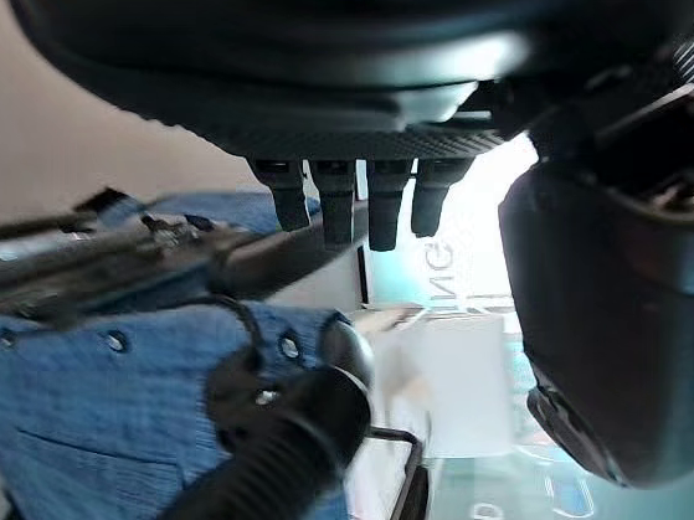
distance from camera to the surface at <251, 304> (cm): 18.5
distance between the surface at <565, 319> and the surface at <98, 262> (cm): 37.4
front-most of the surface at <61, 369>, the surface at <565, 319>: surface at <565, 319>
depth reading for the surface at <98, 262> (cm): 34.0
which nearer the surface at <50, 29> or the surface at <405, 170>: surface at <50, 29>
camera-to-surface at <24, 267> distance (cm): 31.9
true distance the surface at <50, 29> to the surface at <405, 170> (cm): 9.2
